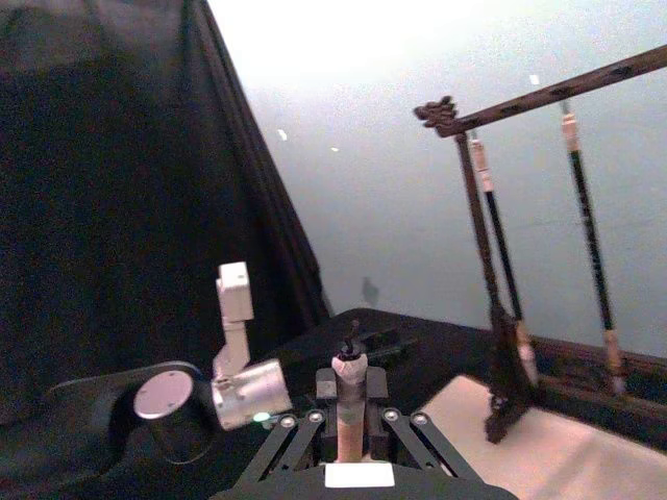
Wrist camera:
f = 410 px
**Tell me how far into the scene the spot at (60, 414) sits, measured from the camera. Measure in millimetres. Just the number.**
418

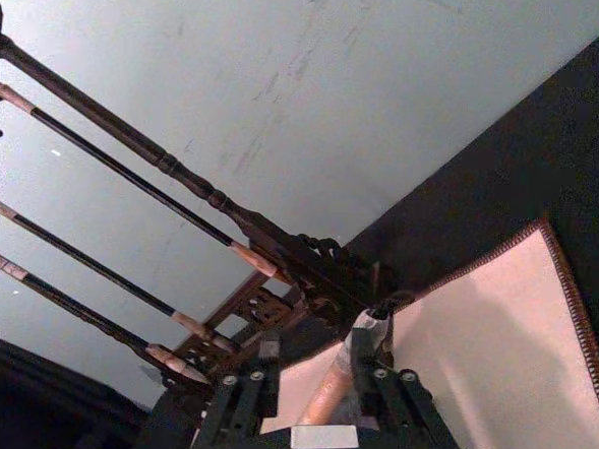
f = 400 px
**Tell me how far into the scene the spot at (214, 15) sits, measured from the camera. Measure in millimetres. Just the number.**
355

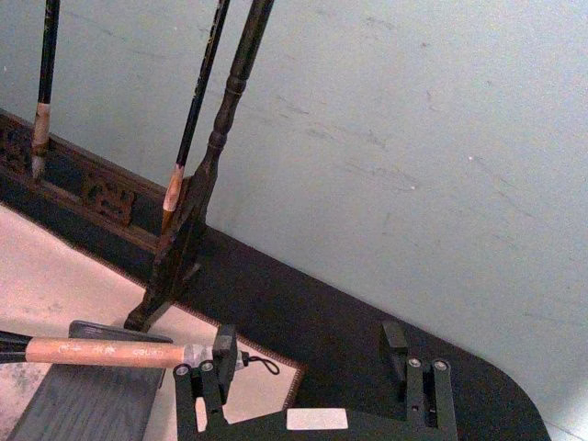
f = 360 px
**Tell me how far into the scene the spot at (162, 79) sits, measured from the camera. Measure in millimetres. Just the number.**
431

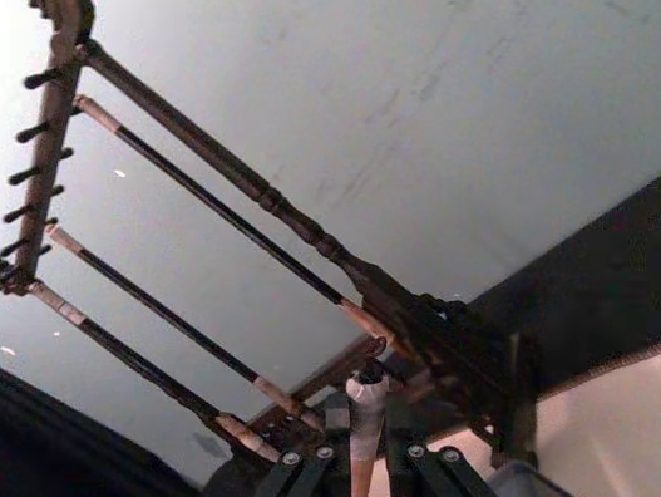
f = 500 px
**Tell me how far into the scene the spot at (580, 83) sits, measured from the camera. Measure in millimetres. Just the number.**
330

